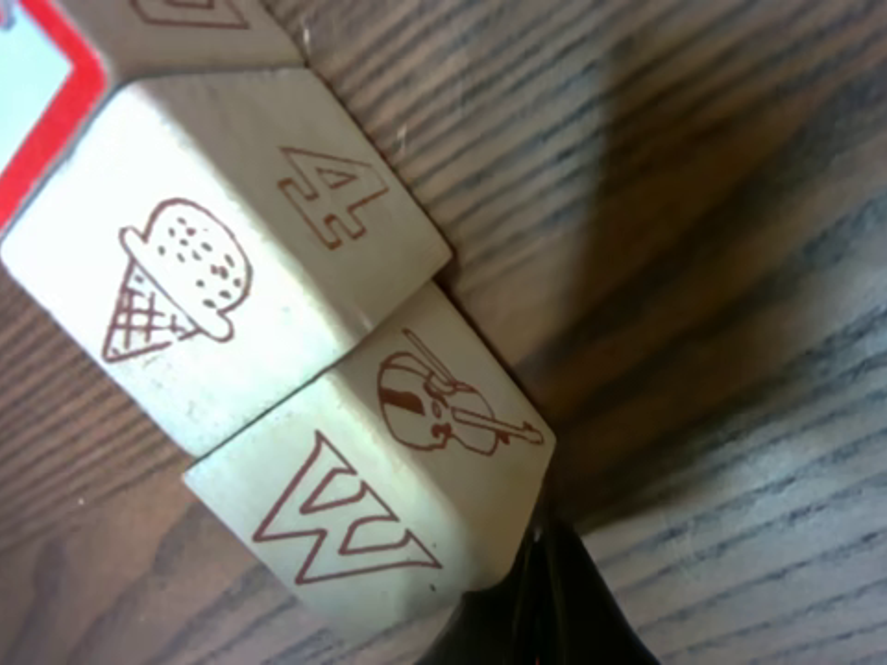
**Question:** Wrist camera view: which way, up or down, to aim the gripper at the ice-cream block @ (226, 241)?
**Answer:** up

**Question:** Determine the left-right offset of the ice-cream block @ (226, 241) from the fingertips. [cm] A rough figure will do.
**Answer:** 3 to the left

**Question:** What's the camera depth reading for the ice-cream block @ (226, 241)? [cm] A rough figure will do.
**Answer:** 6

